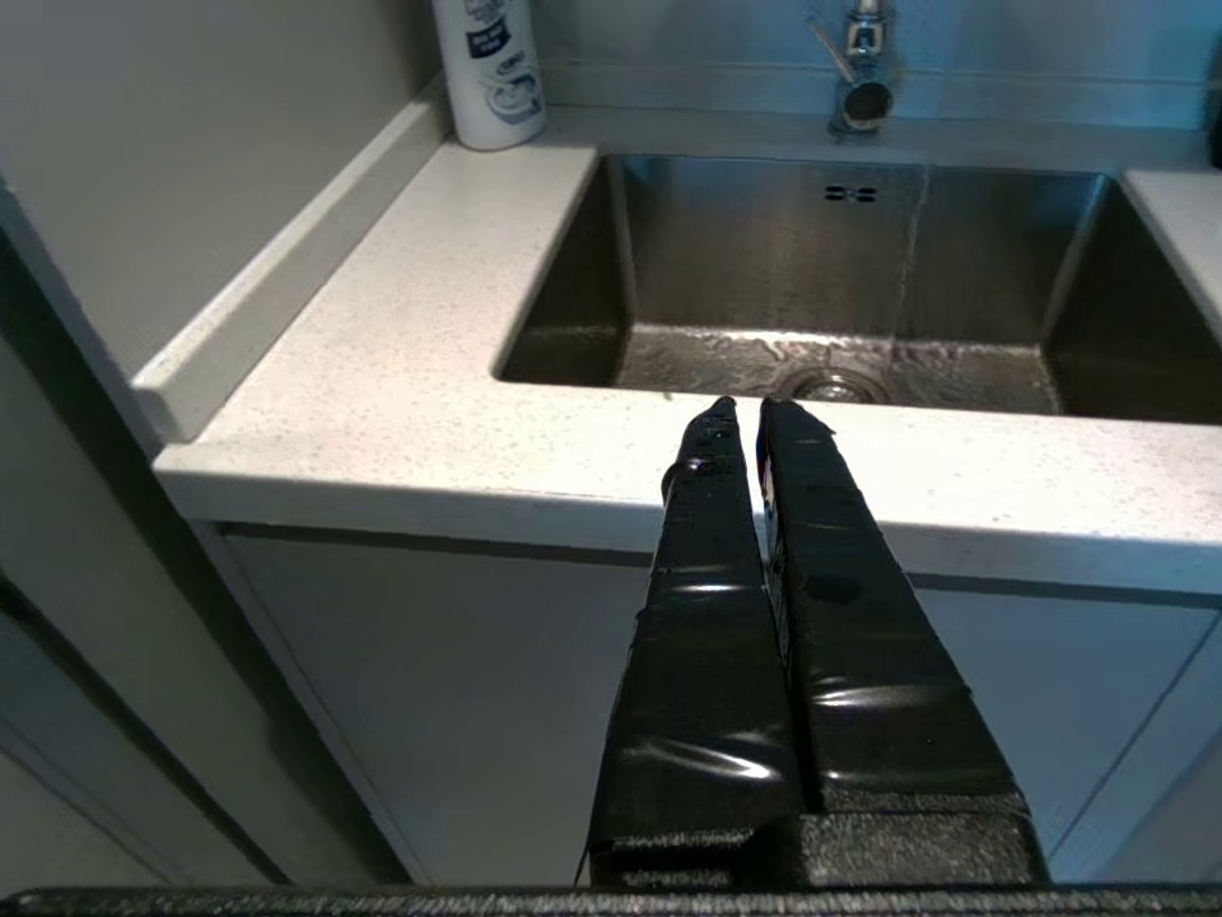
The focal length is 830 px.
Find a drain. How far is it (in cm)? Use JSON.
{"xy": [815, 383], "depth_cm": 87.5}
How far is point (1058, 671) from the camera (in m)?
0.537
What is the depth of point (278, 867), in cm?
78.0
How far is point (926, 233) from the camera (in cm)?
84.0
